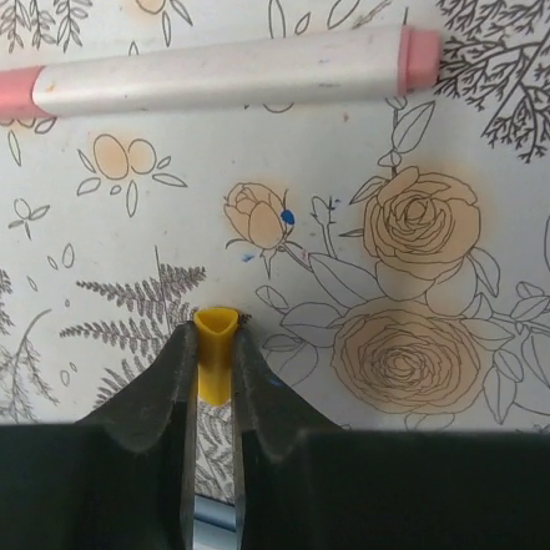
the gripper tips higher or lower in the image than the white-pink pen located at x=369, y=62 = lower
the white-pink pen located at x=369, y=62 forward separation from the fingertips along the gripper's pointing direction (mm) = 8
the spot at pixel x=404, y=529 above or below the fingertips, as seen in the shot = below
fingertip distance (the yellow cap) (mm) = 5
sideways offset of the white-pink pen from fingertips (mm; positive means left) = -29
